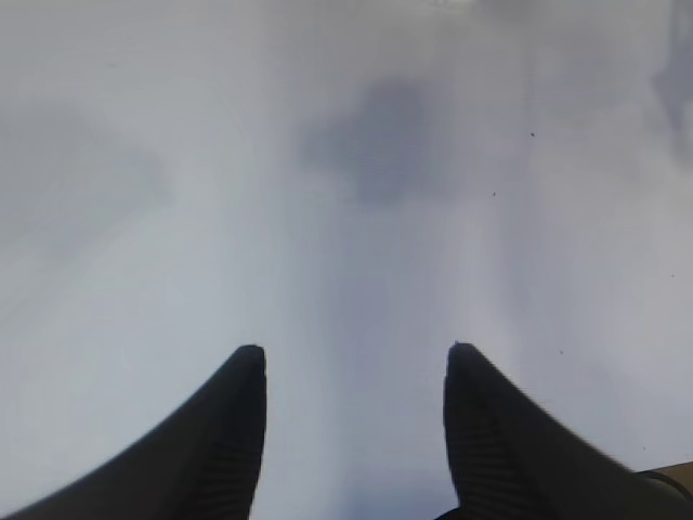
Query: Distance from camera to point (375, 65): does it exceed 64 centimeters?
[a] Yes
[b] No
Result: [b] No
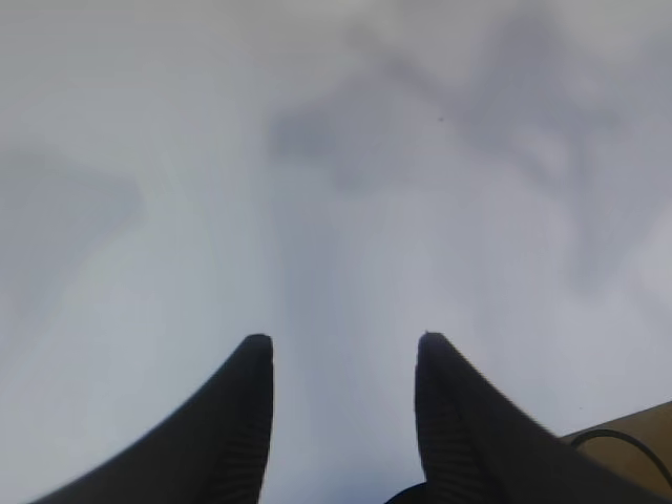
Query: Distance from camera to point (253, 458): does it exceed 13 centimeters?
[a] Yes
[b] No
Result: [b] No
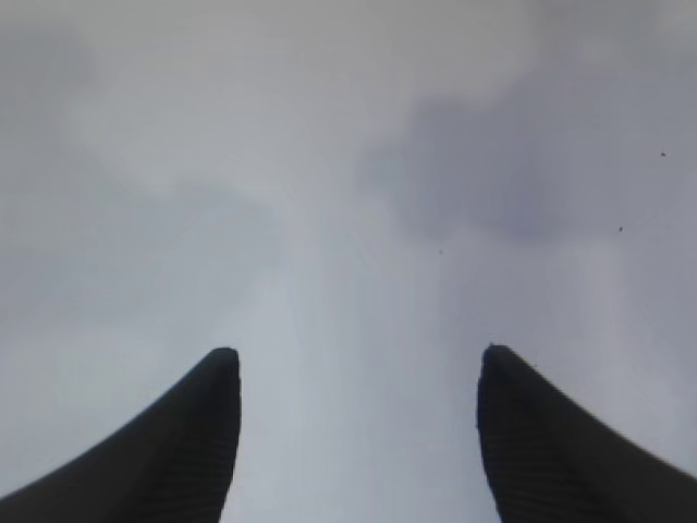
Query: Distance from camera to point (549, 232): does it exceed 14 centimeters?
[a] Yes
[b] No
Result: [a] Yes
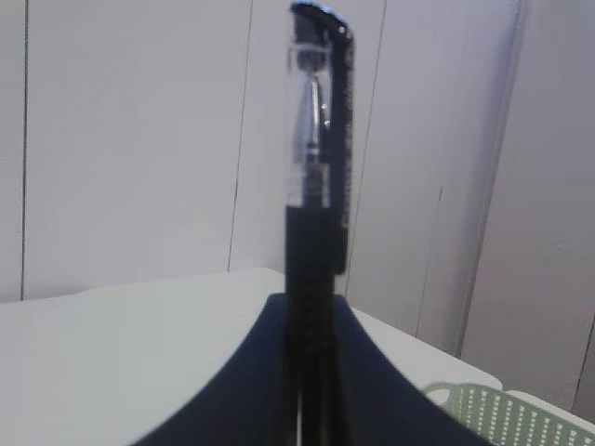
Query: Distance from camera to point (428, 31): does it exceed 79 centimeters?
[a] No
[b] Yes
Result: [b] Yes
